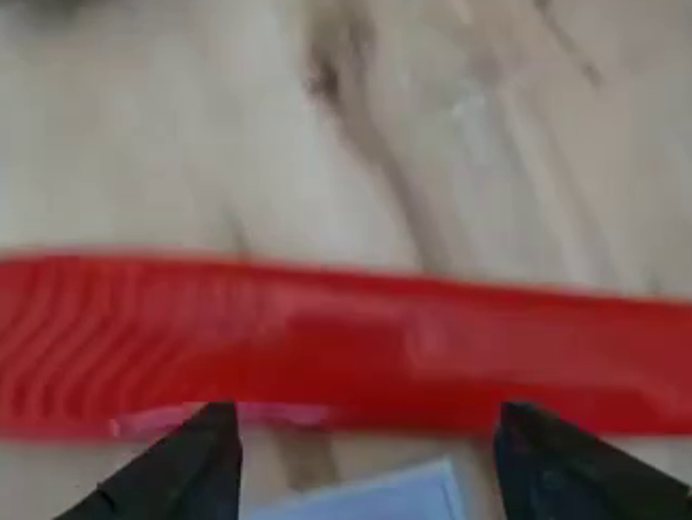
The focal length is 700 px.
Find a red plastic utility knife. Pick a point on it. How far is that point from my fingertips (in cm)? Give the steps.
Where the fingertips would meet: at (388, 444), depth: about 10.9 cm
Red plastic utility knife: at (50, 347), depth: about 11.1 cm
Ahead = object depth - fingertip depth = 11.1 - 10.9 = 0.2 cm
Right of the fingertips: about -5.4 cm
Down from the fingertips: about -1.5 cm
Straight-line distance = sqrt(ahead^2 + right^2 + down^2) = sqrt(0.2^2 + (-5.4)^2 + (-1.5)^2) = 5.6 cm
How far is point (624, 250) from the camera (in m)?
0.13
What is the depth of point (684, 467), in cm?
12.6
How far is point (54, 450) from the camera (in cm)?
13.3
